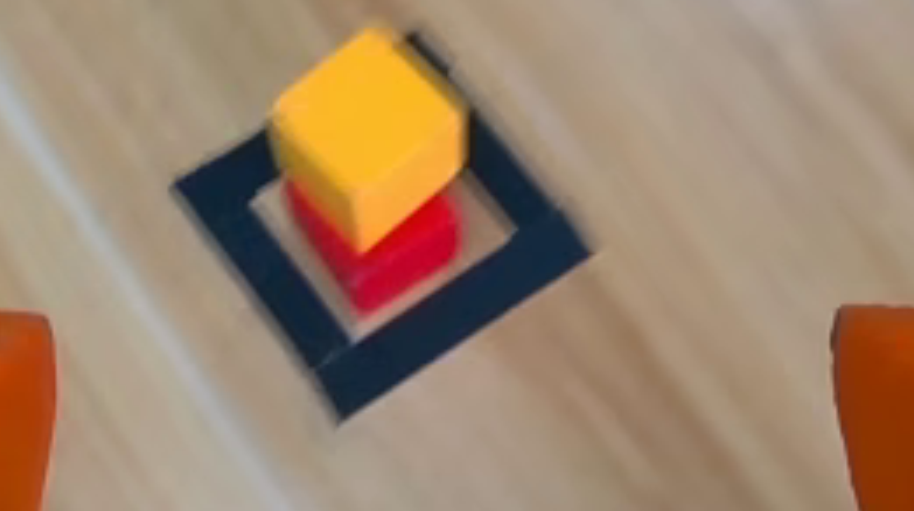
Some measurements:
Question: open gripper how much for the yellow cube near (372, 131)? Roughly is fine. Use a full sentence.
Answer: From the image, the width of the yellow cube near (372, 131) is estimated at 0.05 m.

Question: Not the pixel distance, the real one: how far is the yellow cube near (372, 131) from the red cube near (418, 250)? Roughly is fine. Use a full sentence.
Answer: The real-world distance between the yellow cube near (372, 131) and the red cube near (418, 250) is approximately 0.06 m.

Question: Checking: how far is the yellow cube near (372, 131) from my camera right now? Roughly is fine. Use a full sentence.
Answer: In this image, the depth of the yellow cube near (372, 131) is roughly 0.38 m.

